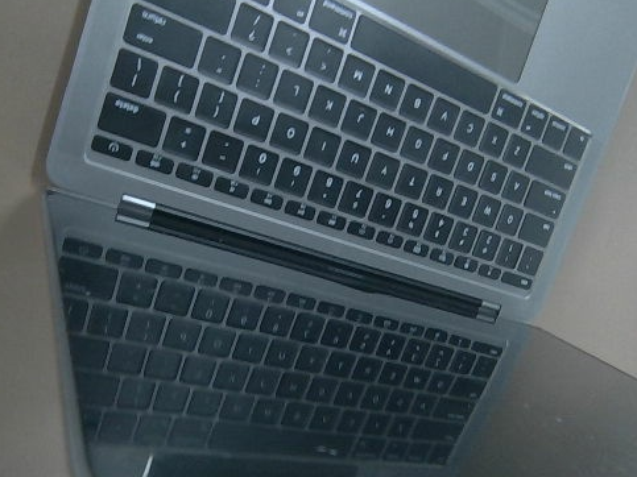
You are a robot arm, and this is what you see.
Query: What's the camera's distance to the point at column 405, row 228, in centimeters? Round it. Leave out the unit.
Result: 34
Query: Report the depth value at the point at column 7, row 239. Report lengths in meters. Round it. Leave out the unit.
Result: 0.26
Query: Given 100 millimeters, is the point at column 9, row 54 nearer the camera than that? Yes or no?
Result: no
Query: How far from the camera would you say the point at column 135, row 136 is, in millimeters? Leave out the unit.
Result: 263
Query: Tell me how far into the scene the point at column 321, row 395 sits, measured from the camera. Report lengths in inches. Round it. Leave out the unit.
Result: 7
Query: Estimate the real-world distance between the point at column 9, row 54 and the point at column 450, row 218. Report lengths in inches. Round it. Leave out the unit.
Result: 9
